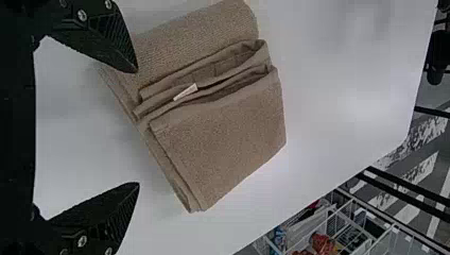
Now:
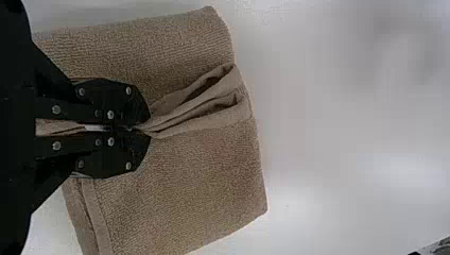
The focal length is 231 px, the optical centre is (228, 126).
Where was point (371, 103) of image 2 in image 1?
[348, 52]
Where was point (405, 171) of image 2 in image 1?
[372, 101]
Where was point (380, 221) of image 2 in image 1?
[356, 142]
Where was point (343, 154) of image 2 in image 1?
[330, 95]
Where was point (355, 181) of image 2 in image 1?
[338, 114]
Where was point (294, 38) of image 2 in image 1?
[292, 10]
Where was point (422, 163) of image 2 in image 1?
[383, 93]
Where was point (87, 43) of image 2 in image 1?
[161, 39]
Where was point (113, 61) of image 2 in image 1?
[179, 50]
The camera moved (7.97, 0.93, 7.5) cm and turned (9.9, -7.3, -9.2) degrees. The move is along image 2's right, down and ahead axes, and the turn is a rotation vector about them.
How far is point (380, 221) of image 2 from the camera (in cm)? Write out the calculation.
Match in image 1: (356, 142)
Lens distortion: small
Corrected for the turn = (356, 142) rotated by (-9.9, 7.3, 9.2) degrees = (395, 212)
Parallax in x = 395 − 380 = 15 px
Pixels from centre = 395 − 228 = 167 px
Depth = (focal length × move right − pixels from centre × move ahead) ÷ parallax = (231 × 7.97 − 167 × 7.5) ÷ 15 = (1841.07 − 1252.5) ÷ 15 = 588.57 ÷ 15 = 39.2 cm
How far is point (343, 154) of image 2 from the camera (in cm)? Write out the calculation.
Match in image 1: (330, 95)
Lens distortion: small
Corrected for the turn = (330, 95) rotated by (-9.9, 7.3, 9.2) degrees = (368, 155)
Parallax in x = 368 − 343 = 25 px
Pixels from centre = 368 − 228 = 140 px
Depth = (focal length × move right − pixels from centre × move ahead) ÷ parallax = (231 × 7.97 − 140 × 7.5) ÷ 25 = (1841.07 − 1050) ÷ 25 = 791.07 ÷ 25 = 31.6 cm
